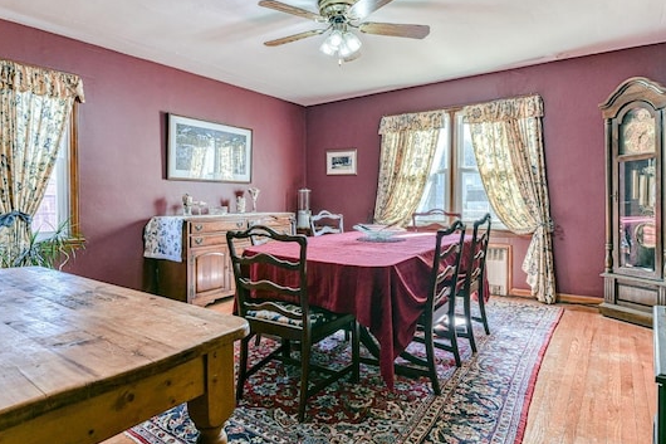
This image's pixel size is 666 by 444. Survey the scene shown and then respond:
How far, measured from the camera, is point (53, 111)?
11.1 feet

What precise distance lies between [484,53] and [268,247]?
9.56 feet

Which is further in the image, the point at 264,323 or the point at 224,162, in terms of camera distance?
the point at 224,162

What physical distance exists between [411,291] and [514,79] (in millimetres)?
3325

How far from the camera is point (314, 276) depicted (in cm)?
216

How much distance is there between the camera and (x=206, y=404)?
3.23 ft

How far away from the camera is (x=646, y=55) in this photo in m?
3.77

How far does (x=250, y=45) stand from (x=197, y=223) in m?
1.72

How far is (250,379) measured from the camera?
2441 millimetres

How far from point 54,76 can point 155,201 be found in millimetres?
1384

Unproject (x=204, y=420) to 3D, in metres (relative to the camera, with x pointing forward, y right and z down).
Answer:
(0.99, -0.31, 0.48)

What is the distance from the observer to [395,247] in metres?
2.70

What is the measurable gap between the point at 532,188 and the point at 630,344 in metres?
1.81

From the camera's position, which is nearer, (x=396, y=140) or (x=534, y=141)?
(x=534, y=141)

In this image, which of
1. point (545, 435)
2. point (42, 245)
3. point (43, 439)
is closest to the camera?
point (43, 439)

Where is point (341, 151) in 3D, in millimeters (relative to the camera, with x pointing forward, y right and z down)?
(5786, 112, -993)

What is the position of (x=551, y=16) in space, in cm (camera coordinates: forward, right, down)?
(317, 167, -157)

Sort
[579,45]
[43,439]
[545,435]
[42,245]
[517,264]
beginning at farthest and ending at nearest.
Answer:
[517,264] > [579,45] > [42,245] > [545,435] > [43,439]

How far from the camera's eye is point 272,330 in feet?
6.95

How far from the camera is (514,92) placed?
175 inches

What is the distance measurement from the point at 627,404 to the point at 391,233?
5.46 ft

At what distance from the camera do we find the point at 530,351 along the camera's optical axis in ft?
9.39
